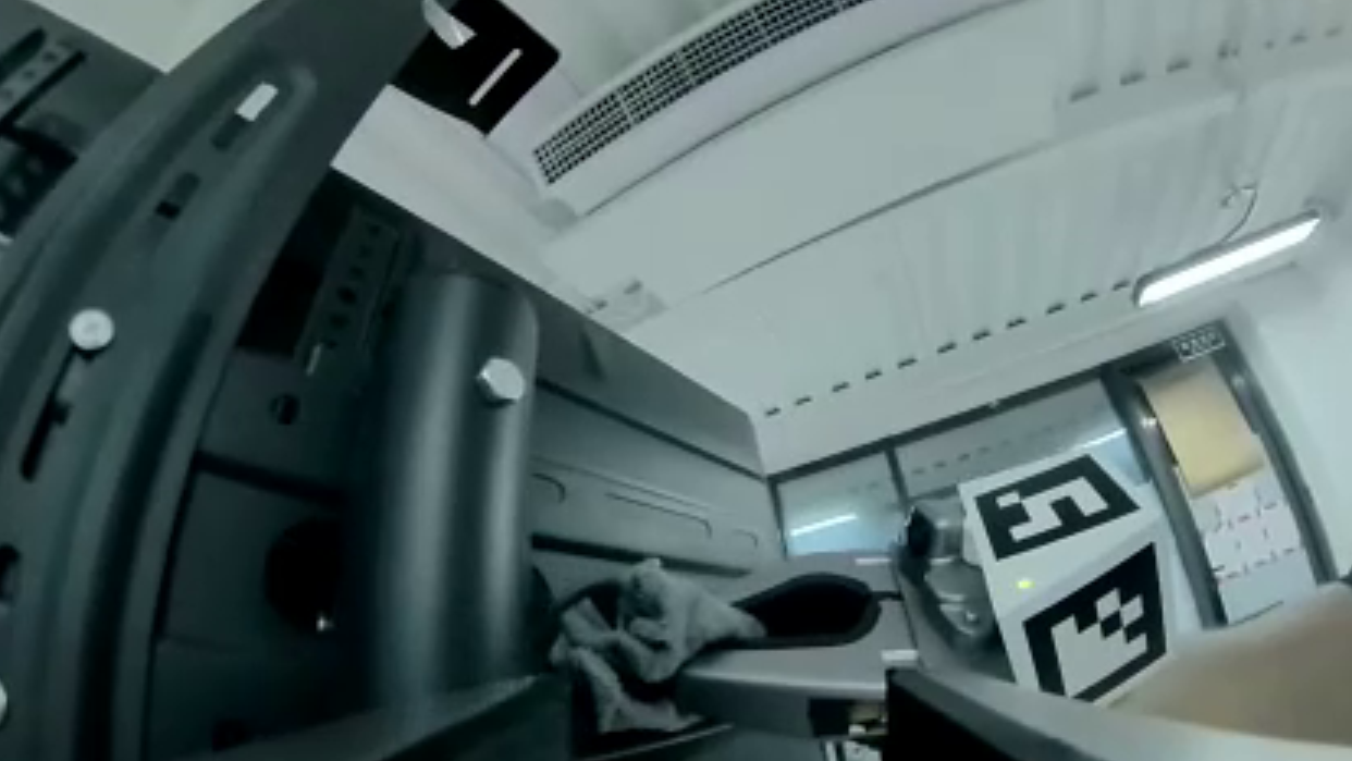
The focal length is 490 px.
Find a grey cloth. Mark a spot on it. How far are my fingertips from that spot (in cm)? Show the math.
Where the fingertips would meet: at (763, 668), depth ≈ 11.0 cm
Grey cloth: at (638, 628), depth ≈ 17.1 cm
Ahead = object depth − fingertip depth = 17.1 − 11.0 = 6.1 cm
Right of the fingertips ≈ -4.1 cm
Down from the fingertips ≈ 1.4 cm
Distance = √(ahead² + right² + down²) = √(6.1² + (-4.1)² + 1.4²) = 7.5 cm
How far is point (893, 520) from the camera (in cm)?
342.5
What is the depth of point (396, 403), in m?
0.117
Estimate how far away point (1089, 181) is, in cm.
183.3
